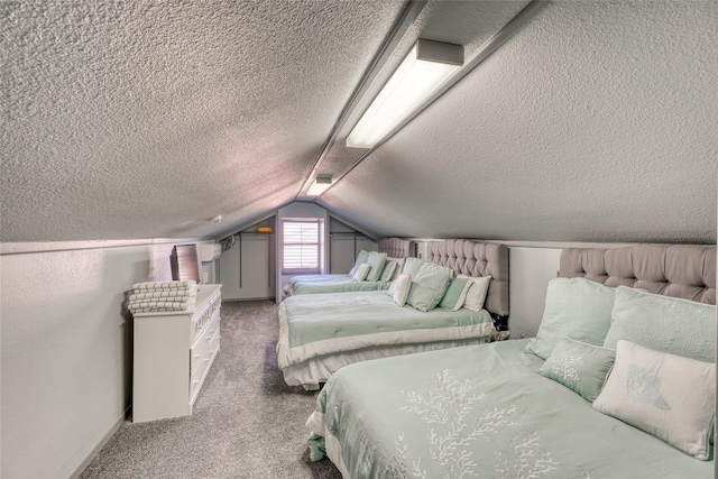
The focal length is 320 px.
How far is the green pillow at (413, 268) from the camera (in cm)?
388.9
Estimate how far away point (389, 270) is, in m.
4.861
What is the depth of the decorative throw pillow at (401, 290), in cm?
344.5
